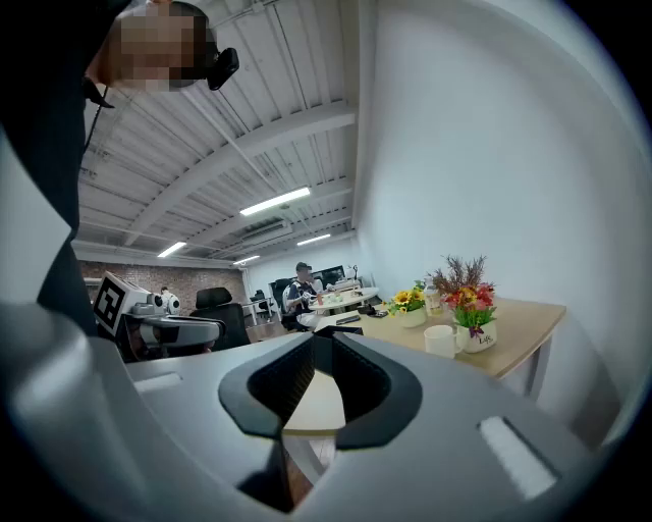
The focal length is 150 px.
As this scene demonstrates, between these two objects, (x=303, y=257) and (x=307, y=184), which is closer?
(x=307, y=184)

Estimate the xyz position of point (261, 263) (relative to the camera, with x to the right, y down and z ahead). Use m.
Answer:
(-2.112, 0.220, 4.844)

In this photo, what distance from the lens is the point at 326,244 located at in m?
4.769

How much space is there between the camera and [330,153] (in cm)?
231.1

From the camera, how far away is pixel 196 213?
260.5 cm

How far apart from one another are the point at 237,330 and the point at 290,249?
369.0 cm

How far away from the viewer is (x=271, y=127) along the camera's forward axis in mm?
1432

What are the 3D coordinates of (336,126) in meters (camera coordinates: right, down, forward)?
(0.137, -1.555, 1.511)

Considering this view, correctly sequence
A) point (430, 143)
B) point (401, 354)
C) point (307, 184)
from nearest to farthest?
1. point (401, 354)
2. point (430, 143)
3. point (307, 184)

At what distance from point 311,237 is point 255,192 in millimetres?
2335

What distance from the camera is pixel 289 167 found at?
2.426 meters

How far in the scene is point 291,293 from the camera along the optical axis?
238.9 centimetres

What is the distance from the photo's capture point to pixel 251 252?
15.834ft

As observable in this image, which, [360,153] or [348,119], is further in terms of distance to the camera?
[360,153]

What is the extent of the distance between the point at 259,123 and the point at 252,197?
160.6 centimetres

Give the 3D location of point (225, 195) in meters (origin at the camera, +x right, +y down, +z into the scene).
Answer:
(-1.881, -1.165, 2.490)

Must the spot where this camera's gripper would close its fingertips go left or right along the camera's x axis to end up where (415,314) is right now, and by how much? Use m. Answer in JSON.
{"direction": "right", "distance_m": 0.417}

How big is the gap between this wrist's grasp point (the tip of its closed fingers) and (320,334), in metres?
0.637

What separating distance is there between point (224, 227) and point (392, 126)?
3.860 m

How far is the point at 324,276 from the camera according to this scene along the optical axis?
16.252ft

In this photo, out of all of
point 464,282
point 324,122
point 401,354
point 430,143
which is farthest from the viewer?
point 324,122

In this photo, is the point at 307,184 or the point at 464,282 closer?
the point at 464,282

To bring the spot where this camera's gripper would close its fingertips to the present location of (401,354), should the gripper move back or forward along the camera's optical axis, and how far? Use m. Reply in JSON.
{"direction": "back", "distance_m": 0.039}

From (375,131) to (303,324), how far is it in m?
2.736

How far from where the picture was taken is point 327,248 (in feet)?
15.635

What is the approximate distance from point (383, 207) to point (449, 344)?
2.082 m

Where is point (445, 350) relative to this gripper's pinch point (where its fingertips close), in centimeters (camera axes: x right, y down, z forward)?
(34.1, 20.6, 21.5)
